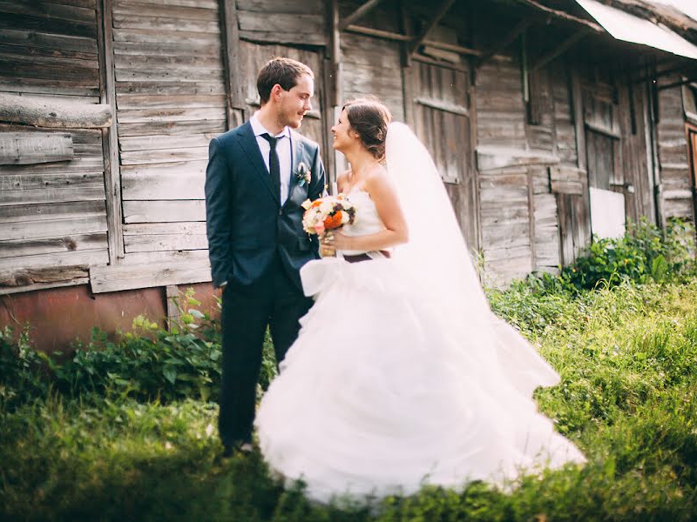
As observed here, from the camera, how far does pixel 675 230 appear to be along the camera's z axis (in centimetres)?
1152

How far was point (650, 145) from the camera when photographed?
1177 centimetres

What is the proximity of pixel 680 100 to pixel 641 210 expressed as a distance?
2696 millimetres

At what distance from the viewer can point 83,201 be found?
5.25 m

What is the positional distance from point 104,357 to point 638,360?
4.44 m

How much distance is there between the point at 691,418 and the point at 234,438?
121 inches

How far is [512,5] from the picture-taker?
26.3ft

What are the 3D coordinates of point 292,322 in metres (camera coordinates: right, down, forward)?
(-0.31, 0.34, 3.45)

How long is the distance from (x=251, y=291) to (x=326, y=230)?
1.72ft

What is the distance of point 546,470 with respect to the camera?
3.07 m

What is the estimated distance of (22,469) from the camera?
3159mm

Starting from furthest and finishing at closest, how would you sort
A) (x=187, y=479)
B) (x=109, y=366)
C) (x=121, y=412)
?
(x=109, y=366)
(x=121, y=412)
(x=187, y=479)

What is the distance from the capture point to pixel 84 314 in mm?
5196

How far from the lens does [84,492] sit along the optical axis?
2.90m

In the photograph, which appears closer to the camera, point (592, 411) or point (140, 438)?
point (140, 438)

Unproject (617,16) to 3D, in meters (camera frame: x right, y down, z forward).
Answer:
(3.82, -3.49, 8.92)

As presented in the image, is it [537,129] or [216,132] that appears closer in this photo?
[216,132]

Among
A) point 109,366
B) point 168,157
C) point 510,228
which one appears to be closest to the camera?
point 109,366

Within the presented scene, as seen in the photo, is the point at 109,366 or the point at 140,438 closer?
the point at 140,438

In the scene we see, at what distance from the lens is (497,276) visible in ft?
27.6

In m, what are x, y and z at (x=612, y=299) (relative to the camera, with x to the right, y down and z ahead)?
(3.15, 0.46, 7.48)

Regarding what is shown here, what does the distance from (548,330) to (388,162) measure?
11.4 ft

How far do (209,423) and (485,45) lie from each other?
690 centimetres
